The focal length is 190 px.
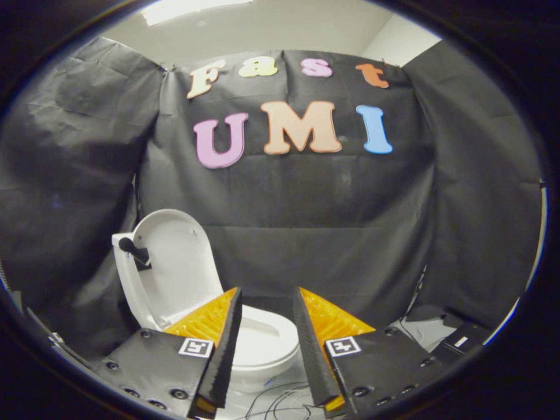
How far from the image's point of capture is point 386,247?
2.436 feet

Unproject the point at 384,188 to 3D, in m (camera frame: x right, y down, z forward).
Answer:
(0.451, -0.109, 0.738)

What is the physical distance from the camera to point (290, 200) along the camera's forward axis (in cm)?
77.7

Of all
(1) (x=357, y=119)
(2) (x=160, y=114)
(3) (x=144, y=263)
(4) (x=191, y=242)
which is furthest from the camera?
(2) (x=160, y=114)

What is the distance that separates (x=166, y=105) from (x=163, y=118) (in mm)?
102

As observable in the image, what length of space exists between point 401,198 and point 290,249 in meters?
0.564

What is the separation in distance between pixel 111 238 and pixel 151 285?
17.00 inches

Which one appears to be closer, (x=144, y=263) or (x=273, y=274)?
(x=144, y=263)

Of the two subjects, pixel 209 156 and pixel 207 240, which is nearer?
pixel 207 240

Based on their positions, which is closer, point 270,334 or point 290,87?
point 270,334

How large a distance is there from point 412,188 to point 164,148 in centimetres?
125.7

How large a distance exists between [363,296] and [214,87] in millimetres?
1423

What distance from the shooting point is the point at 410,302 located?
2.369ft

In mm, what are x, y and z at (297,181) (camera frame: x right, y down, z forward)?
(71, -135, 769)

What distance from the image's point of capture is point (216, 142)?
817 mm

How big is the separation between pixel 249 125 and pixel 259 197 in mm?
377

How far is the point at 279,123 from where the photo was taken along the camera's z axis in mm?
749

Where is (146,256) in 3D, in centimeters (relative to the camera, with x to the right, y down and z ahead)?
(-39.4, 15.4, 45.1)

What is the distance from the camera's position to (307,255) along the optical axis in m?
0.772

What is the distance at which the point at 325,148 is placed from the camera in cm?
74.1

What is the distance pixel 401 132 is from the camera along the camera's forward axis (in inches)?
28.04

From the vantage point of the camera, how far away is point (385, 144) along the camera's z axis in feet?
2.368

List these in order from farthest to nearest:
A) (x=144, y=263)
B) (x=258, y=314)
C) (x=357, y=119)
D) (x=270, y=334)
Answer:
(x=357, y=119) → (x=258, y=314) → (x=270, y=334) → (x=144, y=263)
